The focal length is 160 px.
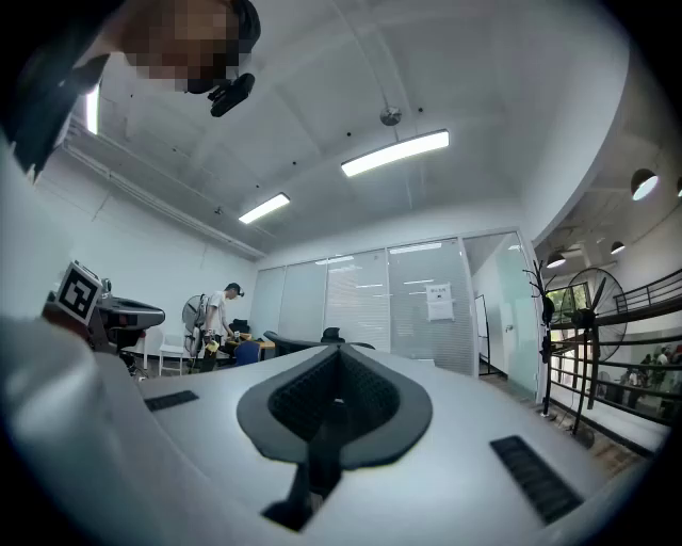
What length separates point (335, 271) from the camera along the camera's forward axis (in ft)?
8.623

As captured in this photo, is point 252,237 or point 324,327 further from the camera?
point 252,237

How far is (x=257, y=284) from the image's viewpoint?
11.282 feet

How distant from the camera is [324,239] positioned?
2.925 metres

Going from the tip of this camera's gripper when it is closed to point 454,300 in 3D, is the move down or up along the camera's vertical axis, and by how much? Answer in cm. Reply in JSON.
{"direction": "down", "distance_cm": 31.4}

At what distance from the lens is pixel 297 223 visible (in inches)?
133.77

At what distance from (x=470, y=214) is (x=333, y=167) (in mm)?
2131

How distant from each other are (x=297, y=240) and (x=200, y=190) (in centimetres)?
230.0

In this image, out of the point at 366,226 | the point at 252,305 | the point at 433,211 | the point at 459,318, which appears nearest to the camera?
the point at 459,318

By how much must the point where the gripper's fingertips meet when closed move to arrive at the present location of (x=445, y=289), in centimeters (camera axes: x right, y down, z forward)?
(131.4, 18.8, 171.2)

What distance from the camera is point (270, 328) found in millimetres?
2869

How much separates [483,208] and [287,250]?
3.563 metres

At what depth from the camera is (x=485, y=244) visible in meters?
1.711

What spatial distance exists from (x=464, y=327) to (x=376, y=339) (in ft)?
3.649

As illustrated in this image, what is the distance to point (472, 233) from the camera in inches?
71.00

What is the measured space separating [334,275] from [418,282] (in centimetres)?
129.3

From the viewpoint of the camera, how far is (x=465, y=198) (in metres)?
1.942

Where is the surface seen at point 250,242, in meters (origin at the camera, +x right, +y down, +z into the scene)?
(-2.185, -0.667, 3.520)

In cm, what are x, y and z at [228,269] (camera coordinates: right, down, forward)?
(-247.3, -2.6, 307.6)

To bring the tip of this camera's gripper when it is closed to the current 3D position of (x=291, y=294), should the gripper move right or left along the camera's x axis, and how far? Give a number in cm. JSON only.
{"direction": "left", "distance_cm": 93.4}

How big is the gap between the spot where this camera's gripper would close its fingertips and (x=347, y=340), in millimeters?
2301

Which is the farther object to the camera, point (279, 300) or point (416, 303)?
point (279, 300)

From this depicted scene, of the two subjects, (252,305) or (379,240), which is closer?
(379,240)

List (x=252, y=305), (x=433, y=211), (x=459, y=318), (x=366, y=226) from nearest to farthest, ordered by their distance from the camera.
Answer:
(x=459, y=318)
(x=433, y=211)
(x=366, y=226)
(x=252, y=305)

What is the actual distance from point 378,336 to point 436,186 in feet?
8.003

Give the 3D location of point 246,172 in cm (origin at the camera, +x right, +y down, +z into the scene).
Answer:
(-160.0, -164.5, 221.5)

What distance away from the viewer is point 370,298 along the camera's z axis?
2.244m
